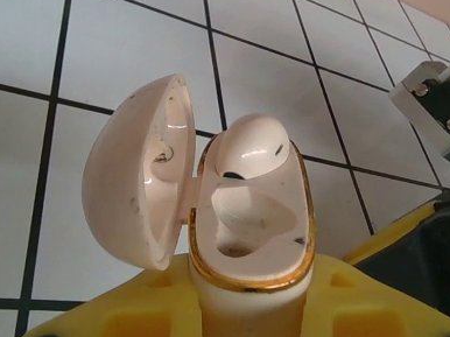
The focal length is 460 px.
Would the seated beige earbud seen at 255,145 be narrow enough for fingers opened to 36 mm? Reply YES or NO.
YES
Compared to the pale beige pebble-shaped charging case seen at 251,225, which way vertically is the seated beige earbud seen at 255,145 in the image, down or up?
up
